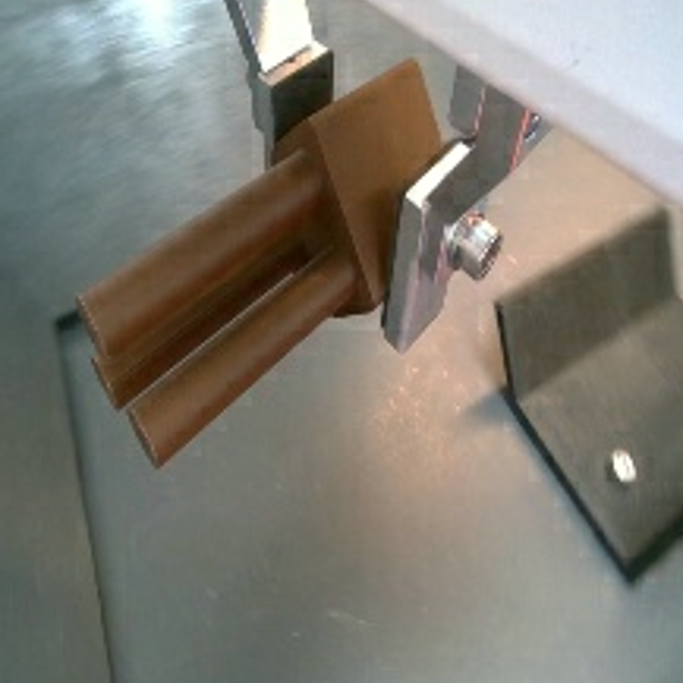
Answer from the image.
Q1. Is it the case that pixel (240, 80) is closer to the camera than pixel (470, 580)?
A1. No

